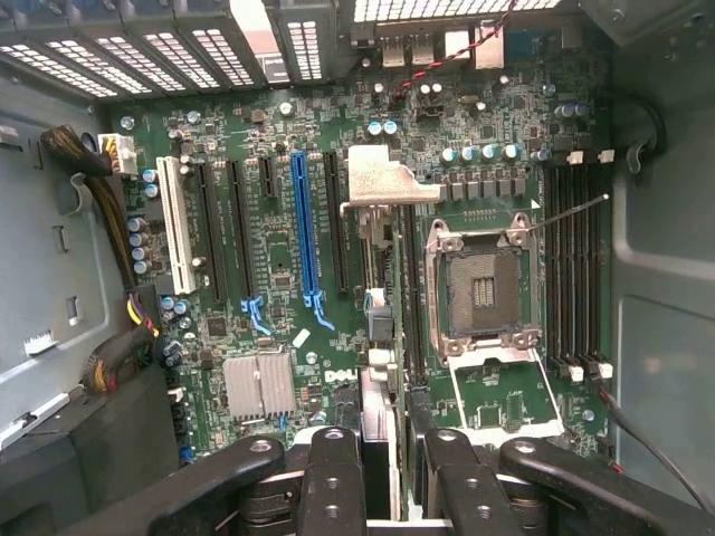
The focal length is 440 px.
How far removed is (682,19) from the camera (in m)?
0.200

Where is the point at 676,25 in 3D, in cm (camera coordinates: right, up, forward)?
(15.1, 11.7, 20.5)

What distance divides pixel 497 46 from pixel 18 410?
302 millimetres

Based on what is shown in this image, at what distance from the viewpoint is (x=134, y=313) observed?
261mm

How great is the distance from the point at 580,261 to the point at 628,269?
30 mm

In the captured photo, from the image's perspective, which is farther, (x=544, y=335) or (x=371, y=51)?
(x=544, y=335)

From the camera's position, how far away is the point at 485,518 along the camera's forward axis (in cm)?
7.7

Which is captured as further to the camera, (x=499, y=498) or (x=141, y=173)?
(x=141, y=173)

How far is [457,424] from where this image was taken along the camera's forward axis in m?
0.313

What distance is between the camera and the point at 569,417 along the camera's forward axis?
0.318 metres

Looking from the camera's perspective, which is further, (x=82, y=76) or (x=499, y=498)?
(x=82, y=76)

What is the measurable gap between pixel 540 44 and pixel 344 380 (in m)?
0.252

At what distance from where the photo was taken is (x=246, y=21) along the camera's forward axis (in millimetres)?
183

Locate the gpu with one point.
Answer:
[388, 176]

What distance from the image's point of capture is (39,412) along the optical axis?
19.7 centimetres

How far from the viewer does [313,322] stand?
0.298 m

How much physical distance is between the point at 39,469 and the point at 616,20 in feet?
1.094

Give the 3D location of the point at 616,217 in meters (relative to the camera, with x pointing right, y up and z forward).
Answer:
(0.177, 0.038, 0.297)

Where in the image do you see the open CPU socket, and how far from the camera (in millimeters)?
(479,289), 298 millimeters
